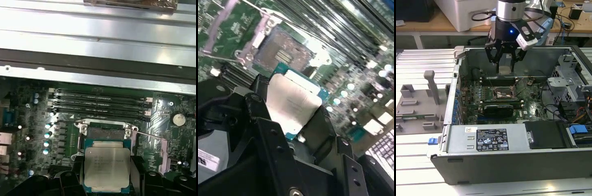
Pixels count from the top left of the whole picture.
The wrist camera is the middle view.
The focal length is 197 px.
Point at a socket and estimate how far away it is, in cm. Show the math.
Location: (283, 47)
Edge pixels: (263, 43), (301, 71)
Size in pixels = √((301 − 263)² + (71 − 43)²) = 47 px
Actual size ≈ 5.8 cm
Depth = focal length × actual size ÷ size in pixels = 197 × 5.8 ÷ 47 = 24.3 cm
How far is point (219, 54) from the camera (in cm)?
23.8
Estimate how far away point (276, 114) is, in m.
0.155
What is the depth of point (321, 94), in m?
0.148
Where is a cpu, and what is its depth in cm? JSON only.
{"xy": [294, 104], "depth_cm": 15.0}
